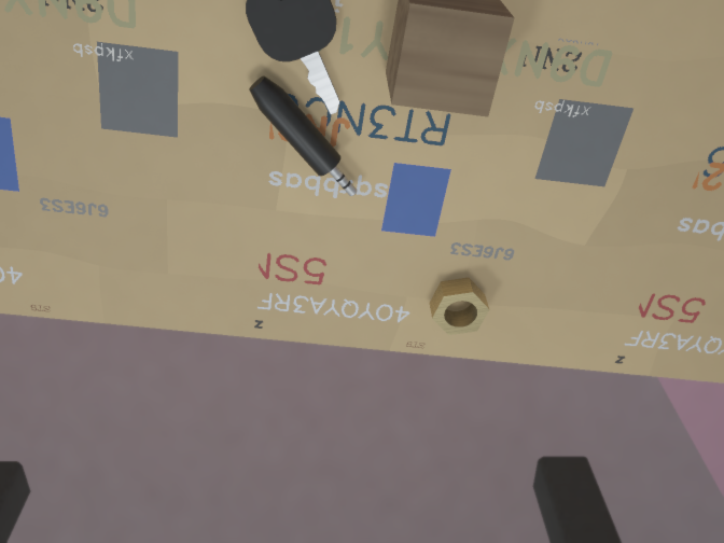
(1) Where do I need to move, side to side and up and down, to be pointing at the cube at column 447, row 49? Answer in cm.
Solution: right: 4.1, up: 4.1
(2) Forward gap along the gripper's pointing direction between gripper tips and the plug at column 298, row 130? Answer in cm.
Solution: 13.7
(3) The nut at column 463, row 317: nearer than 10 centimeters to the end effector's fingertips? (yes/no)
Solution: no
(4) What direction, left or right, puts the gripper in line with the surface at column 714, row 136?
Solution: right
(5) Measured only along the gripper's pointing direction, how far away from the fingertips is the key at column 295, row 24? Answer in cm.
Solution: 14.3
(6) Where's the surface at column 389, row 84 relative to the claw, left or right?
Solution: right
